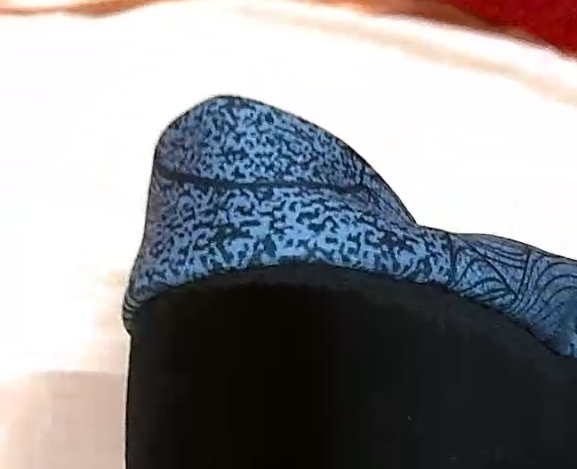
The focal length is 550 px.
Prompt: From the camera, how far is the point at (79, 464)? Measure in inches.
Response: 7 in

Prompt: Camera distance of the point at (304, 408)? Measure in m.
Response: 0.08 m

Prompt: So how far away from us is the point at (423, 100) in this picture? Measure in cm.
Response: 28 cm

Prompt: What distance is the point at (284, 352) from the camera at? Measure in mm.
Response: 83 mm

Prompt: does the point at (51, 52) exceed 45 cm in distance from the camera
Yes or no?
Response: no

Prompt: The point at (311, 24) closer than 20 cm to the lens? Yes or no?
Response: no

